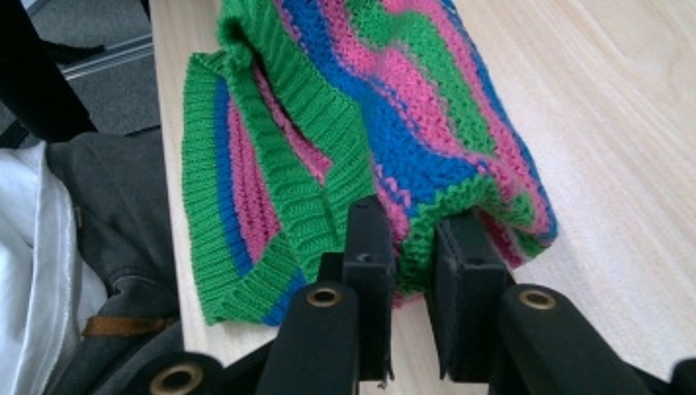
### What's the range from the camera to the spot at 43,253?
Approximately 25.7cm

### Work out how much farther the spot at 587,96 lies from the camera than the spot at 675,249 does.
Approximately 3.5cm

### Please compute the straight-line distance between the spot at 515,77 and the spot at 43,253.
Approximately 28.2cm

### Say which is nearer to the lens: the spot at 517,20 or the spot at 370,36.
The spot at 370,36

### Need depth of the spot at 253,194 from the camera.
Approximately 17.6cm

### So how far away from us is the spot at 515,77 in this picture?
Approximately 20.2cm

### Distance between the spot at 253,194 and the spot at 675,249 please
Approximately 16.5cm

